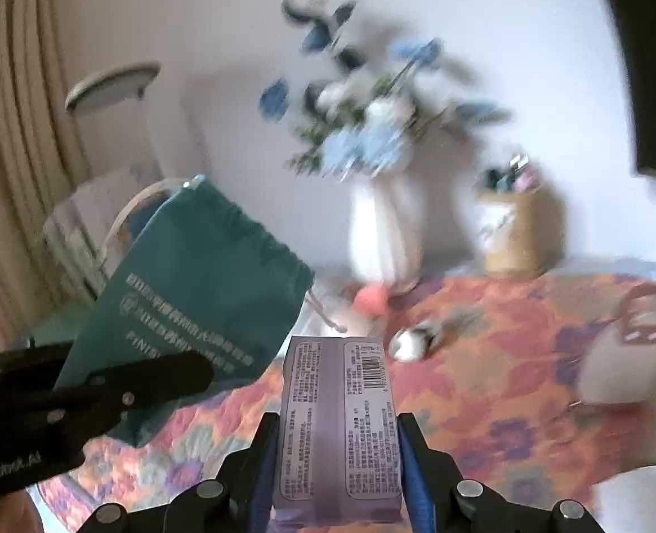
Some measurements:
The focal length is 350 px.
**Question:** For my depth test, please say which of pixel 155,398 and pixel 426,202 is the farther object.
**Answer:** pixel 426,202

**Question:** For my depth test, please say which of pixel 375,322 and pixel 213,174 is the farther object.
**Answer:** pixel 213,174

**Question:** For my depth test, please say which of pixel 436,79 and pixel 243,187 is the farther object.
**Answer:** pixel 243,187

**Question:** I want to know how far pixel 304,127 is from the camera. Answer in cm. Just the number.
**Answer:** 47.7

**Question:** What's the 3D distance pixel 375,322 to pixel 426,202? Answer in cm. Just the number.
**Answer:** 24.0

